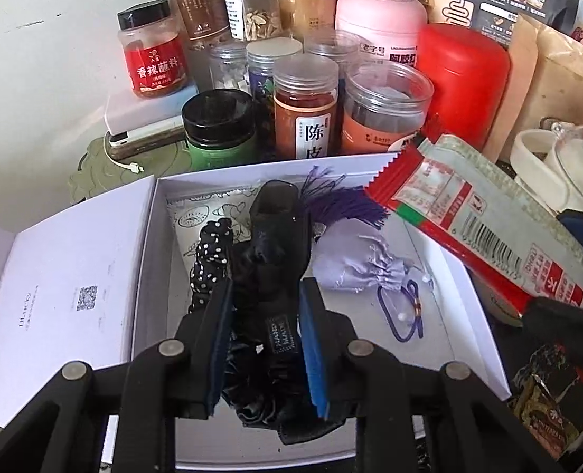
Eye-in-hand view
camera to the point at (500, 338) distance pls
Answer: About 23.1 cm.
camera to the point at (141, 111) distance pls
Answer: About 33.1 cm.
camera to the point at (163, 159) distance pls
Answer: About 35.8 cm.
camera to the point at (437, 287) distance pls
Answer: About 24.6 cm.
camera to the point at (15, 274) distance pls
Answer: About 24.5 cm.
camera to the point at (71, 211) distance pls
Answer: About 26.8 cm.
